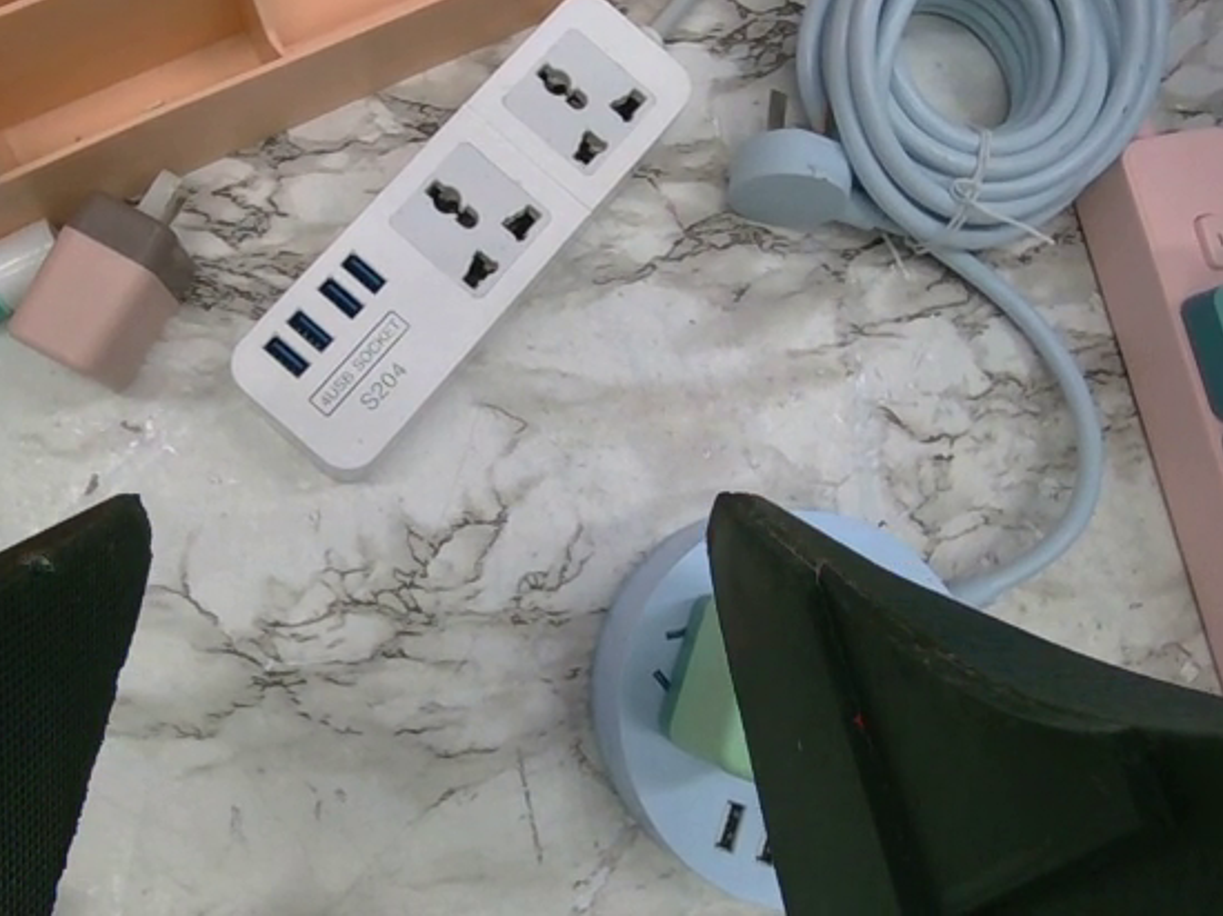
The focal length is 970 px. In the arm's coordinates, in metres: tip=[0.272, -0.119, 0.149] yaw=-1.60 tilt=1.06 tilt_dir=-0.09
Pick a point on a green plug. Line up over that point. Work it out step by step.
Green plug: at (699, 703)
Going straight down, the gripper lands at: (390, 542)
Error right in the picture: about 0.072 m
Error up in the picture: about -0.040 m
Picture right, in the arm's axes = (cos(yaw), sin(yaw)) = (cos(-1.60), sin(-1.60)) = (-0.029, -1.000)
Picture up, in the arm's axes = (-sin(yaw), cos(yaw)) = (1.000, -0.029)
Move = error right * picture right + error up * picture up = 0.072 * (-0.029, -1.000) + (-0.040) * (1.000, -0.029) = (-0.042, -0.071) m
Goal = tip + move = (0.272, -0.119) + (-0.042, -0.071) = (0.230, -0.190) m
Distance to move = sqrt((-0.042)^2 + (-0.071)^2) = 0.082 m
Lined up already (within 0.02 m)? 0.082 >= 0.02, so no
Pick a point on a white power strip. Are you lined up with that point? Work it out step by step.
White power strip: at (365, 336)
Going straight down, the gripper lands at: (390, 542)
Error right in the picture: about -0.009 m
Error up in the picture: about 0.055 m
Picture right, in the arm's axes = (cos(yaw), sin(yaw)) = (cos(-1.60), sin(-1.60)) = (-0.029, -1.000)
Picture up, in the arm's axes = (-sin(yaw), cos(yaw)) = (1.000, -0.029)
Move = error right * picture right + error up * picture up = -0.009 * (-0.029, -1.000) + 0.055 * (1.000, -0.029) = (0.055, 0.007) m
Goal = tip + move = (0.272, -0.119) + (0.055, 0.007) = (0.327, -0.112) m
Distance to move = sqrt(0.055^2 + 0.007^2) = 0.055 m
Lined up (within 0.02 m)? 0.055 >= 0.02, so no
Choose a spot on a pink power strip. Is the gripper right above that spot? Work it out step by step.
Pink power strip: at (1170, 214)
Going straight down, the gripper lands at: (390, 542)
Error right in the picture: about 0.245 m
Error up in the picture: about 0.102 m
Picture right, in the arm's axes = (cos(yaw), sin(yaw)) = (cos(-1.60), sin(-1.60)) = (-0.029, -1.000)
Picture up, in the arm's axes = (-sin(yaw), cos(yaw)) = (1.000, -0.029)
Move = error right * picture right + error up * picture up = 0.245 * (-0.029, -1.000) + 0.102 * (1.000, -0.029) = (0.095, -0.248) m
Goal = tip + move = (0.272, -0.119) + (0.095, -0.248) = (0.367, -0.367) m
Distance to move = sqrt(0.095^2 + (-0.248)^2) = 0.266 m
Lined up (within 0.02 m)? 0.266 >= 0.02, so no
